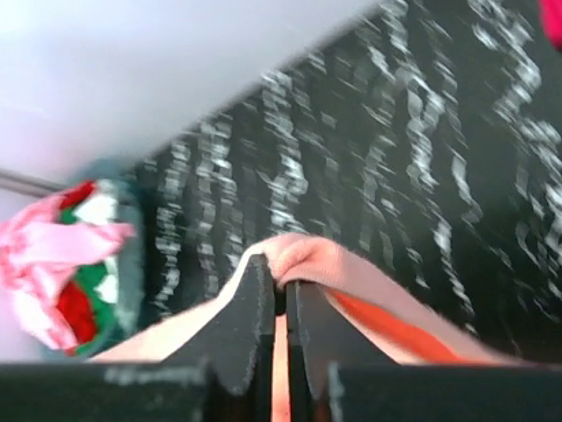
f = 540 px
In this image, the depth of point <416, 231> is roughly 23.5 inches.
The real-world distance between point <400, 126> and point <152, 149> is approximately 20.9 inches.
For point <197, 2> versus point <4, 161>, closer to the camera is point <197, 2>.
